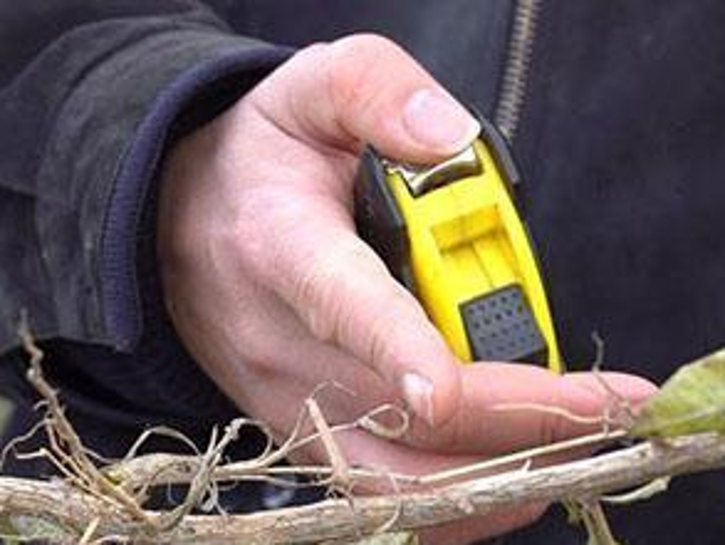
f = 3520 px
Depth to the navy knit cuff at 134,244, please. Around 95.9 cm.
